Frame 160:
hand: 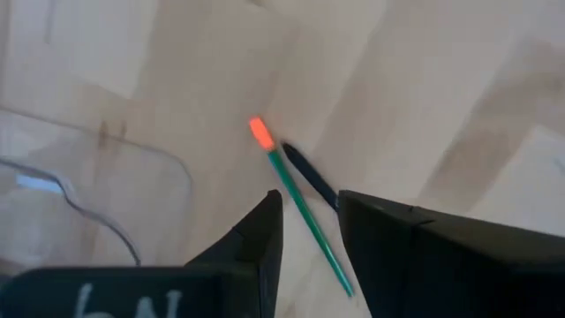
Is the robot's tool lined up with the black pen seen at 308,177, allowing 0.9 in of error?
no
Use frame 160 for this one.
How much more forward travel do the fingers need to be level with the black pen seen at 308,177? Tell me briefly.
4.3 in or so.
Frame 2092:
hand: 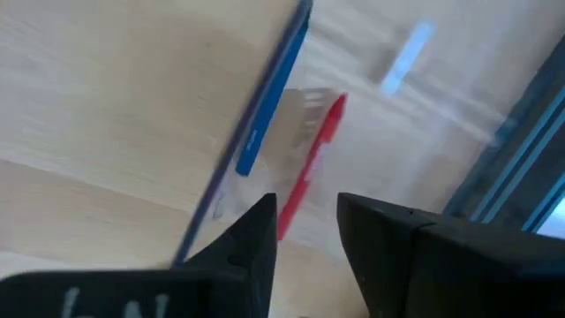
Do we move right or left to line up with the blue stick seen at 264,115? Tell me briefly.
Left.
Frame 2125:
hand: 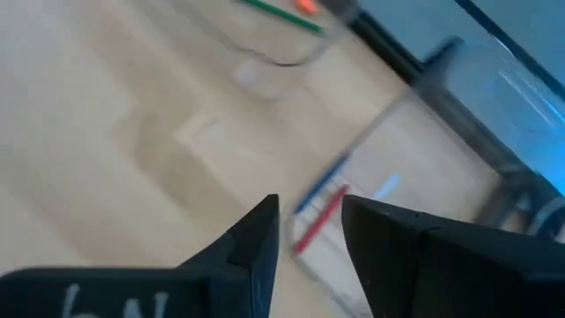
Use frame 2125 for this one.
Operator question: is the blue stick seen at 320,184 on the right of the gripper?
yes
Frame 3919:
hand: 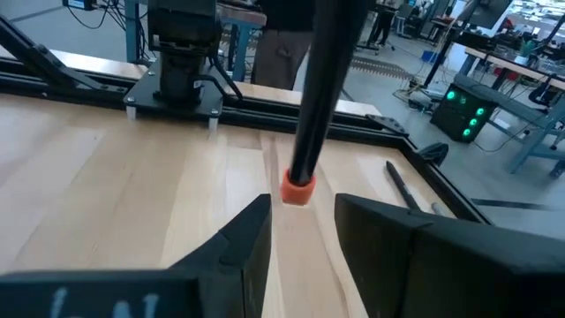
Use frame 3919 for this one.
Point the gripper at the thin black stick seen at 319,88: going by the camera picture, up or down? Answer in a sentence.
It's up.
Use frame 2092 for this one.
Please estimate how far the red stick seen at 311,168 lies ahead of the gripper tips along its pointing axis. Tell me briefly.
2.4 in or so.
